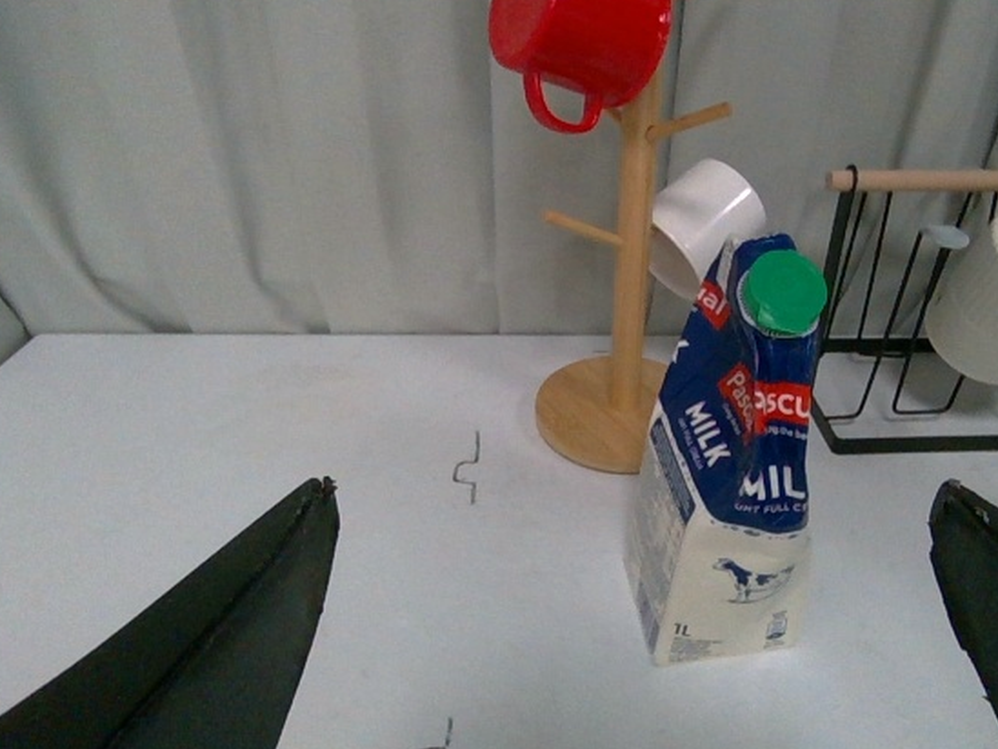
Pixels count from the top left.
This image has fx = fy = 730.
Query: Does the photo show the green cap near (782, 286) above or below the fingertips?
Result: above
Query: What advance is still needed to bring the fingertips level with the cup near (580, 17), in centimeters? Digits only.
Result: 27.9
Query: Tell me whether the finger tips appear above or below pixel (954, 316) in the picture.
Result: below
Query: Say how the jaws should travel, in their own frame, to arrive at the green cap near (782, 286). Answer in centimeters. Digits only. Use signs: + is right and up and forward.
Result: 7.5, -4.8, 16.0
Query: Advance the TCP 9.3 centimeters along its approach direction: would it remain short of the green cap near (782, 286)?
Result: yes
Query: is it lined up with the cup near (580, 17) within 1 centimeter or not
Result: no
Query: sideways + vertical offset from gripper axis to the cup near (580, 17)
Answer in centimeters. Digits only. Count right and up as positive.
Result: 0.4, 2.9
